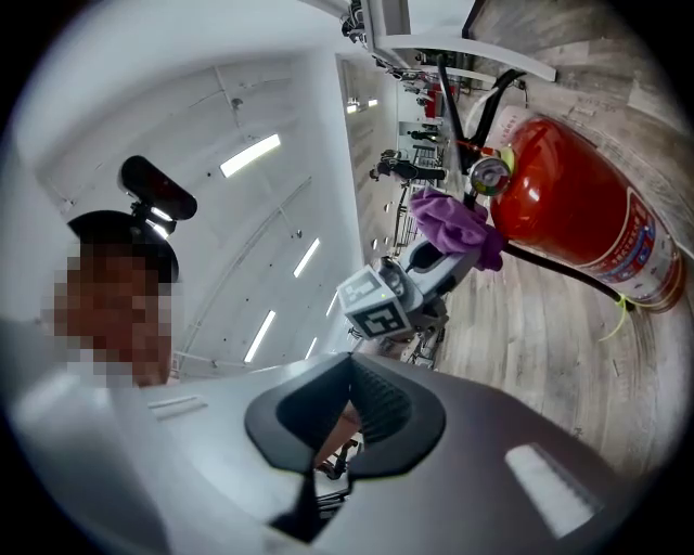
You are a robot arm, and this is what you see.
distance camera to the gauge (m): 0.1
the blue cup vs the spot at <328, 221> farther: no blue cup in view
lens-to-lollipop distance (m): not in view
nearer the camera, the spot at <223, 286> or the spot at <319, 348>: spot at <223, 286>
